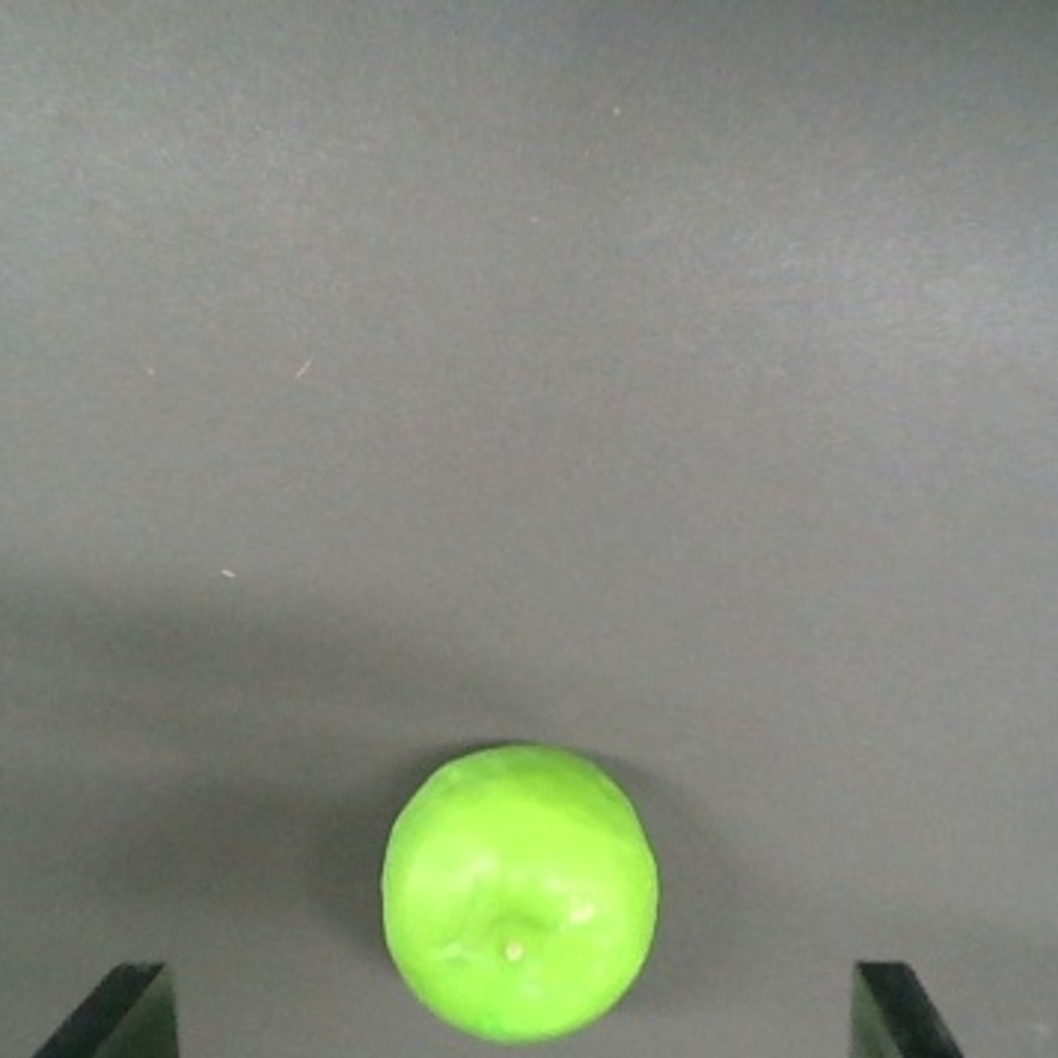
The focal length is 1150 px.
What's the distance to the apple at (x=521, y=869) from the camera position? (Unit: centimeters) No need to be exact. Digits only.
29

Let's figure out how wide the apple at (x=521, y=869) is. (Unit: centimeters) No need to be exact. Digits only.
7

